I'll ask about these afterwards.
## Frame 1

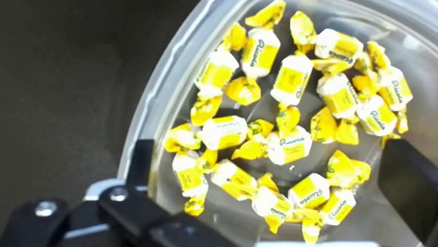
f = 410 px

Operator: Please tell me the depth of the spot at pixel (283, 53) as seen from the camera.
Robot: 22.4 centimetres
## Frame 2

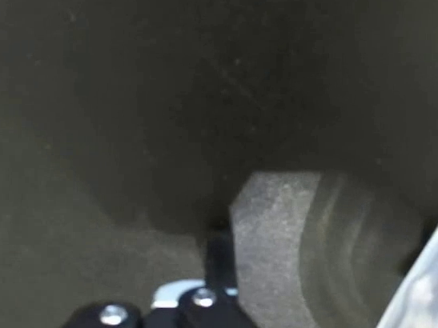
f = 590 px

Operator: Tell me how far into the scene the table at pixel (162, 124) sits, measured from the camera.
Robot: 16.1 centimetres
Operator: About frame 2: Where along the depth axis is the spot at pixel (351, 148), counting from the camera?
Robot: 16.2 centimetres
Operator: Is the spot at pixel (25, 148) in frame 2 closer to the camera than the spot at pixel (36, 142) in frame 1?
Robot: yes
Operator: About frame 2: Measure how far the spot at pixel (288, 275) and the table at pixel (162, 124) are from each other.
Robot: 5.9 centimetres
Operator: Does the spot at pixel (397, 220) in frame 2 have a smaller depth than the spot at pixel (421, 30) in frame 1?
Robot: yes
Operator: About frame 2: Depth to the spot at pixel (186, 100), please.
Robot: 15.9 centimetres
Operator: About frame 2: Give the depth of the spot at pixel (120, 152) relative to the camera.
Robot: 16.4 centimetres
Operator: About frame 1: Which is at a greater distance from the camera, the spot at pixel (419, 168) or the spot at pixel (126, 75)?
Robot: the spot at pixel (126, 75)
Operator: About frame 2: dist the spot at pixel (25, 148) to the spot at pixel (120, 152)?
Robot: 2.6 centimetres
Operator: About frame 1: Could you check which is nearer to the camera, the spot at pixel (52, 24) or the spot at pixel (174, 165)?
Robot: the spot at pixel (52, 24)
